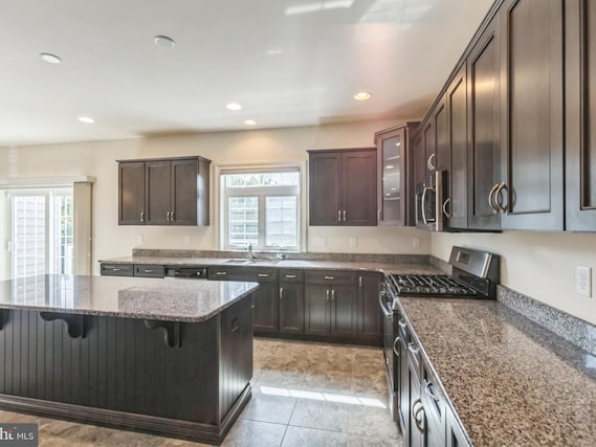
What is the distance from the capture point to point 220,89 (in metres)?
2.96

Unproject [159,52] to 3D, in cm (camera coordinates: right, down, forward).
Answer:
(-107, -132, 232)

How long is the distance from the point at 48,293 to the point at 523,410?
2.73m

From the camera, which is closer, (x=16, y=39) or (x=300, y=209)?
(x=16, y=39)

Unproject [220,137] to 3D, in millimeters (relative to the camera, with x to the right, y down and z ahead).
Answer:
(-1119, -1244, 4343)

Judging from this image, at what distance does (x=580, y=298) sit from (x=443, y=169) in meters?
1.08

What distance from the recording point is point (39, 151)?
196 inches

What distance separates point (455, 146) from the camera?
5.92 feet

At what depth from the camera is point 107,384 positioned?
206 centimetres

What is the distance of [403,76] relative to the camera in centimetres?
271

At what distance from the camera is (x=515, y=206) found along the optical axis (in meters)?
1.09

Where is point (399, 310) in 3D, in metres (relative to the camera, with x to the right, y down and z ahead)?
(0.66, 0.56, 1.93)

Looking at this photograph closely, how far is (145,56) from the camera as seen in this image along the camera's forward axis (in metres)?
2.37

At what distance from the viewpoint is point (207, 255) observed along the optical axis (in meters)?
4.37

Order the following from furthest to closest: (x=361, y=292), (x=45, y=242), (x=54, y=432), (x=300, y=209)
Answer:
(x=45, y=242) → (x=300, y=209) → (x=361, y=292) → (x=54, y=432)

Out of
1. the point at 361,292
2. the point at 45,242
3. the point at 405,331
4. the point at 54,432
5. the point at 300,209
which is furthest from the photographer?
the point at 45,242

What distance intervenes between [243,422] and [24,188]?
555 cm

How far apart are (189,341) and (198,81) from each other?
2269mm

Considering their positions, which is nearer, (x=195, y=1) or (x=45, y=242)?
(x=195, y=1)

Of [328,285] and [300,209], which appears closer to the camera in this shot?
[328,285]

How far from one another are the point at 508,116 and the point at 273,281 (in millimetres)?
2894

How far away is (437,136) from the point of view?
2217 millimetres

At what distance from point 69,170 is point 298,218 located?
3832 mm
